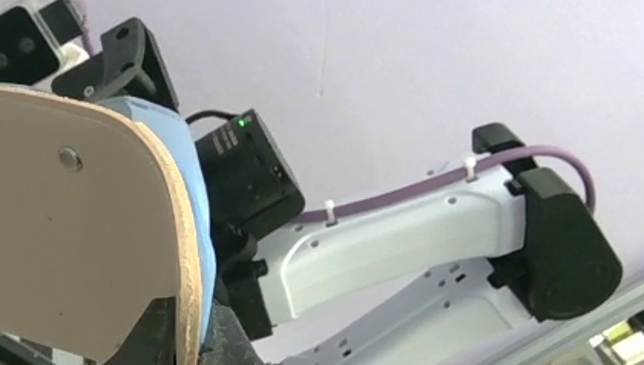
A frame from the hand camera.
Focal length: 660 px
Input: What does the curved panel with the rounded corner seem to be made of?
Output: It seems to be made of wood, such as plywood, with a smooth surface.
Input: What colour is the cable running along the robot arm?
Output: The cable is purple.
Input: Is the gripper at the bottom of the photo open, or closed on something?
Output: Closed on a panel
Input: Find the depth of the spot at 6,224. Give it in cm.
Output: ~16.7 cm
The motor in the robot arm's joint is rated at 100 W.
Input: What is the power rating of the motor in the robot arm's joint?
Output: 100 W
